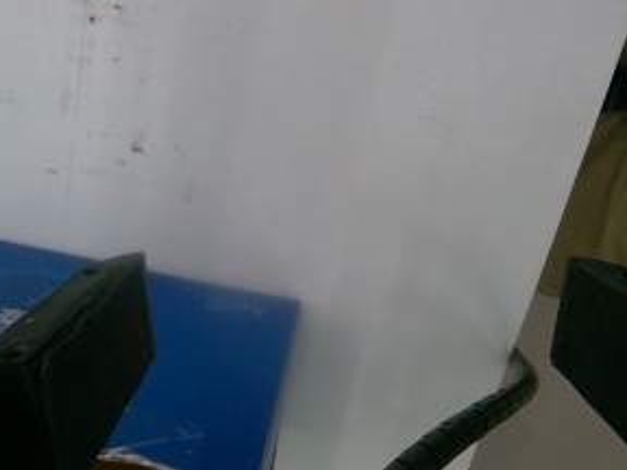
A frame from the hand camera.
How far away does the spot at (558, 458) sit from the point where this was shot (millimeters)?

1006 millimeters.

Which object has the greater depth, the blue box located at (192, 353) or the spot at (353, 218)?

The spot at (353, 218).

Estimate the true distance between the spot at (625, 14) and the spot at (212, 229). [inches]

10.3 inches.

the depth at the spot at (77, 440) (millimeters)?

70 millimeters.

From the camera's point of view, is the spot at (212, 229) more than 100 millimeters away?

Yes.

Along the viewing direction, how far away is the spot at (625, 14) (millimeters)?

257 millimeters.

